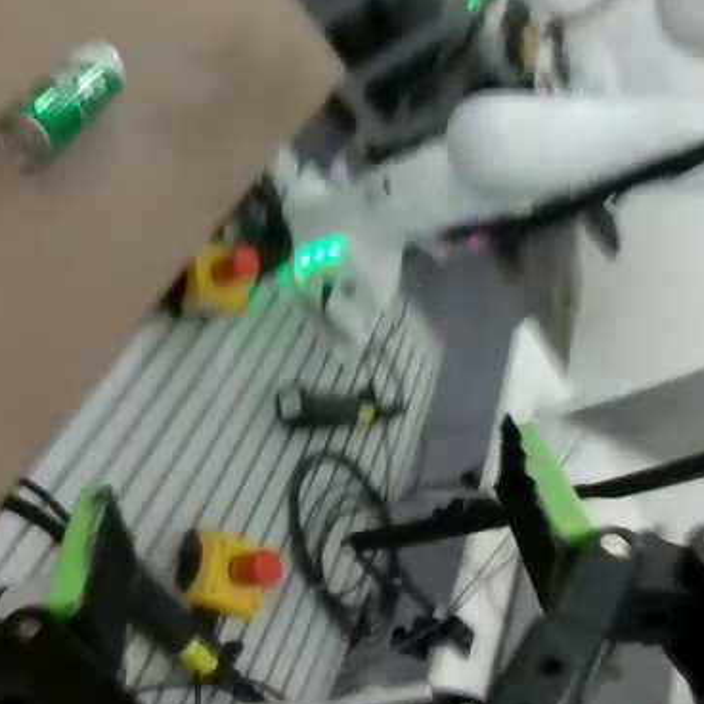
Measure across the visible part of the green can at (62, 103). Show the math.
Physical span ≈ 4.6 cm
Endpoints: (44, 82), (82, 126)
Span in the image = √((82 - 44)² + (126 - 82)²) = 58 px
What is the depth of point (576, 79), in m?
2.33
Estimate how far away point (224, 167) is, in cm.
71.7
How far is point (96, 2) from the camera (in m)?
0.65
